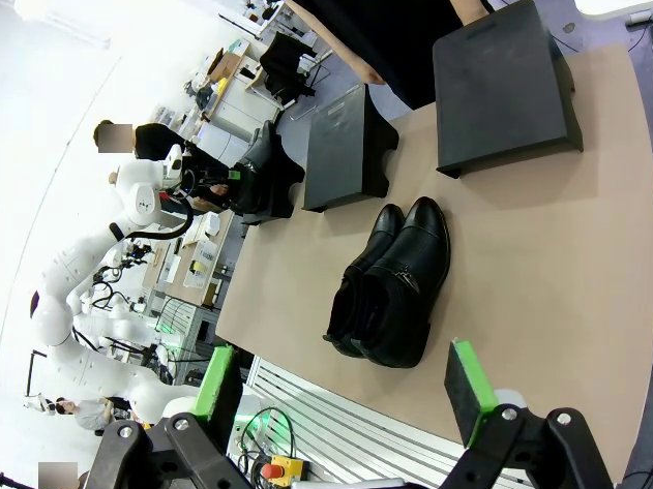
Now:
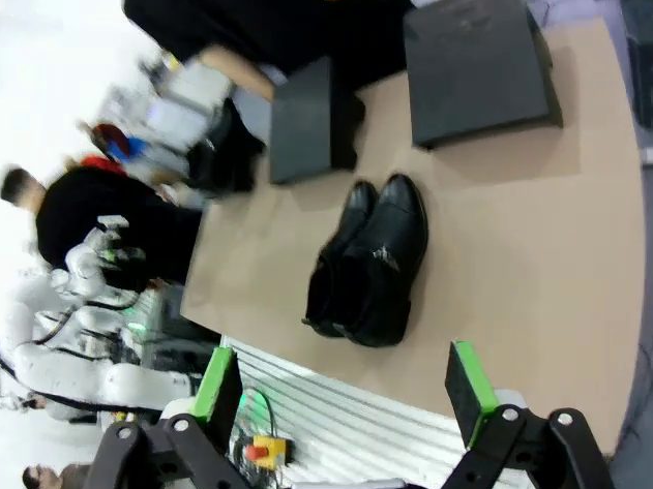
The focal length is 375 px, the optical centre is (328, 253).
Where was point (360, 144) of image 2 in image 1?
[392, 171]
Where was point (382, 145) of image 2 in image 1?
[412, 172]
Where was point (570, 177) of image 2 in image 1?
[590, 199]
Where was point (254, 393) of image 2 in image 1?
[277, 414]
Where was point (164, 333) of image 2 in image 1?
[198, 354]
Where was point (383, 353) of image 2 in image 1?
[400, 373]
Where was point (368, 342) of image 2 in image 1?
[385, 361]
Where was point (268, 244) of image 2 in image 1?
[300, 266]
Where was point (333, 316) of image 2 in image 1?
[352, 333]
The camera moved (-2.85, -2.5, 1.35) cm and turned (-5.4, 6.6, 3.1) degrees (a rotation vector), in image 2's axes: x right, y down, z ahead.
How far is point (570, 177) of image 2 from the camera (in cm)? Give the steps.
Same point in image 1: (590, 199)
Lens distortion: too large to triangulate
Depth: about 39.0 cm
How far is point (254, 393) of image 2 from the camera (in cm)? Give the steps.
Same point in image 1: (277, 414)
Lens distortion: too large to triangulate
Depth: about 98.2 cm
